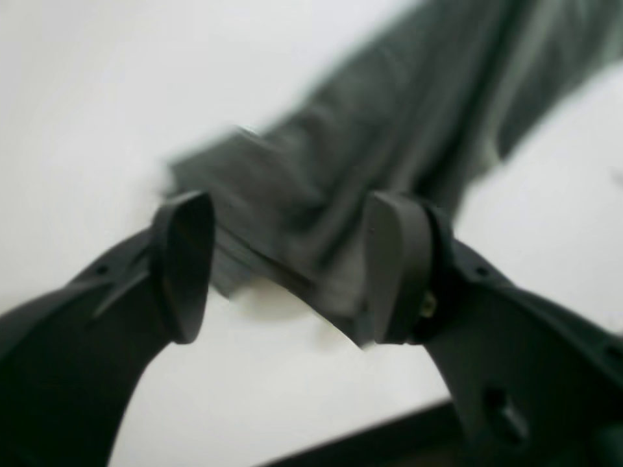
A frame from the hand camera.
1. Can you tell how far the spot at (341, 307) is from the camera? (Unit: mm) Digits only.
239
2. So how far away from us is the spot at (182, 374) in this picture? (Unit: mm) Digits only.
265
3. How much depth separates the spot at (141, 31) from the spot at (315, 447)? (Unit: mm) Digits only.
43
4. How much is the distance from the spot at (235, 151) to the spot at (341, 307)? (Unit: mm) Digits only.
125
5. Tell me how far it is between the spot at (315, 447) and the spot at (141, 31). (Unit: mm) Digits only.
316
6. How far into the scene is the spot at (235, 151), counting from the camera? (Unit: mm) Digits only.
230
7. Please determine how far apart the spot at (246, 36) and the spot at (333, 417) are. (Unit: mm) Digits only.
269
8. I'm trying to figure out if the spot at (246, 36) or the spot at (333, 417) is closer to the camera. Which?
spot at (246, 36)
